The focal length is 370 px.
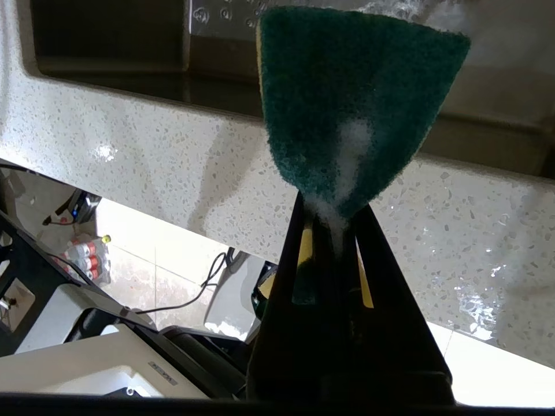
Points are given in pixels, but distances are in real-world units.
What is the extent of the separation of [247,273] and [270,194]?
859mm

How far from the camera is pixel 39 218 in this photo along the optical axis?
1904 mm

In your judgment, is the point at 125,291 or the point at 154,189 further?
the point at 125,291

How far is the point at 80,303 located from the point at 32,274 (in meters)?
0.097

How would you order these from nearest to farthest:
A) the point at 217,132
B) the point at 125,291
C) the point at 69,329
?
the point at 217,132, the point at 69,329, the point at 125,291

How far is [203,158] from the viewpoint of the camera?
292 mm

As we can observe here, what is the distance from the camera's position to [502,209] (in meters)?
0.204

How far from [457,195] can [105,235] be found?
1.808 m

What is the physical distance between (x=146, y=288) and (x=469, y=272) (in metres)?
1.663

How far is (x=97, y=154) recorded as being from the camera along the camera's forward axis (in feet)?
1.160

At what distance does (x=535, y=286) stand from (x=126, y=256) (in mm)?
1745

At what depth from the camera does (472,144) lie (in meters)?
0.287

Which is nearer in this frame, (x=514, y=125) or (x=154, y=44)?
(x=514, y=125)

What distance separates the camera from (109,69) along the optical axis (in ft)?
1.456

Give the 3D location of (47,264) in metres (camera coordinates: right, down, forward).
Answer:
(-0.302, 0.074, 0.504)

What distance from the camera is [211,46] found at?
1.659ft

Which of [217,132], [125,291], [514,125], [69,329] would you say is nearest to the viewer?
[217,132]

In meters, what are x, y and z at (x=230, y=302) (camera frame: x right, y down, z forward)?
(-0.144, 0.290, 1.160)

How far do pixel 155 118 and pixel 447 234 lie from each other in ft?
0.769

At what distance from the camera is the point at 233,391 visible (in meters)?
0.465

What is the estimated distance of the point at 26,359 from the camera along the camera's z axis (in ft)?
1.061

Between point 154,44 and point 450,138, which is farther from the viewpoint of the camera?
point 154,44

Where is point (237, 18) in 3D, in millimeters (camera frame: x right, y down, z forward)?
(-50, -240, 474)
